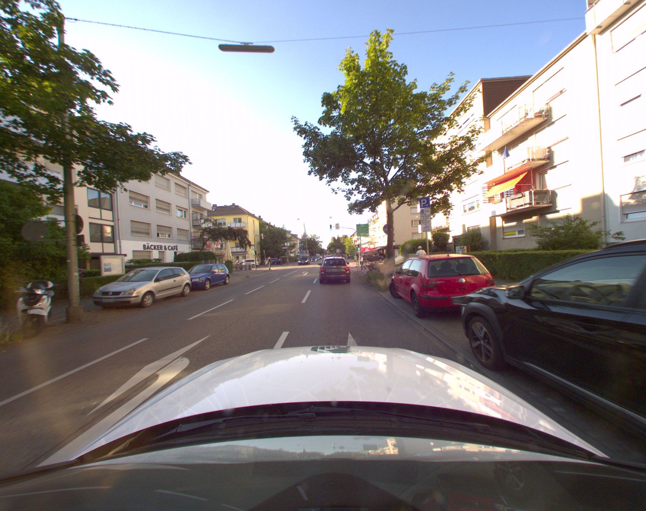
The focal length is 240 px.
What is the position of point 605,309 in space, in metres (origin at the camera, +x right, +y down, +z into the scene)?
(2.05, 0.40, 1.78)

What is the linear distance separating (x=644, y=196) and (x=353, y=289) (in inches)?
548

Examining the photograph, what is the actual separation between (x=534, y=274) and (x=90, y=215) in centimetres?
2685

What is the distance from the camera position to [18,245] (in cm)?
818

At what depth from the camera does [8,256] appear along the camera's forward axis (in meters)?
9.64

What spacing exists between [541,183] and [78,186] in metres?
24.0

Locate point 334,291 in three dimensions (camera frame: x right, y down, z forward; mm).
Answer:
(314, 1573, 10334)

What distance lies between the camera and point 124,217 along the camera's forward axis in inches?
871

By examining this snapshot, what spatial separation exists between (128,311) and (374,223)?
6432 cm

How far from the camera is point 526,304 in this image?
247cm

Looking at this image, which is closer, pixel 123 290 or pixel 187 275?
pixel 123 290

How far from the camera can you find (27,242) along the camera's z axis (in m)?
8.31

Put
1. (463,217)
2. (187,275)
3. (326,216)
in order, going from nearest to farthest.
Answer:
(187,275)
(463,217)
(326,216)

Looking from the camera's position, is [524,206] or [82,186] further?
[524,206]

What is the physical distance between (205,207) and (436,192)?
3265 centimetres

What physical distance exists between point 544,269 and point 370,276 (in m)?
9.83

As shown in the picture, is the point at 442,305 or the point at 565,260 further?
the point at 442,305

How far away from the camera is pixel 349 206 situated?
50.5 feet

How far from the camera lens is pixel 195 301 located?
383 inches

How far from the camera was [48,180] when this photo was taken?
22.0 feet

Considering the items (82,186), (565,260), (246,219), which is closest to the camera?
(565,260)

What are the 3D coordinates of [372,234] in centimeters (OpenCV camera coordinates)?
(1392, -583, 7429)

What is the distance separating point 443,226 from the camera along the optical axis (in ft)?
91.0
